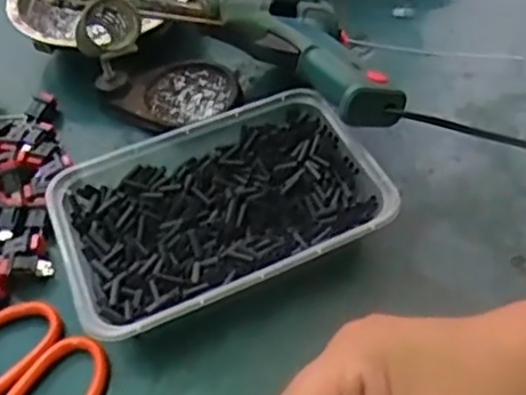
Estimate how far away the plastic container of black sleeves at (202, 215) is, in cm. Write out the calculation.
Opposite edges: (64, 268), (365, 148)
Physical span: about 17.6 cm
Span in the image = sqrt((365 - 64)^2 + (268 - 148)^2) = 324 px
Focal length: about 690 px
Distance from the camera = focal length * physical span / span in the image = 690 * 17.6 / 324 = 37.5 cm
